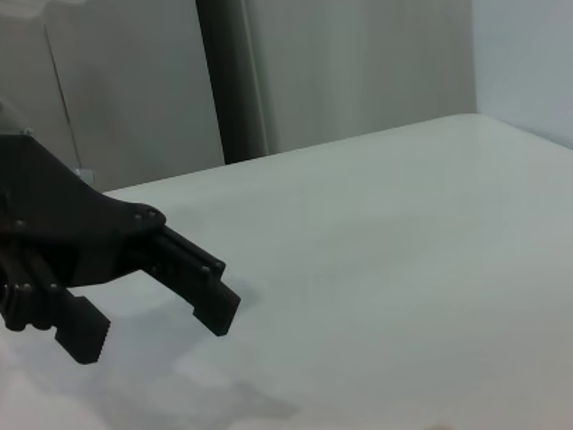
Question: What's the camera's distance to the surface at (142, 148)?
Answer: Roughly 1.878m.

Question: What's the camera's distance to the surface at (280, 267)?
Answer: Roughly 0.582m.

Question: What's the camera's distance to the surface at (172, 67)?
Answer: Roughly 1.862m.

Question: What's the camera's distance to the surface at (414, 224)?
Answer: Roughly 0.620m.

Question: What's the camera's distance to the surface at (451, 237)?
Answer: Roughly 0.592m.

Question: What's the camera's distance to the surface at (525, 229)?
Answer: Roughly 0.592m.

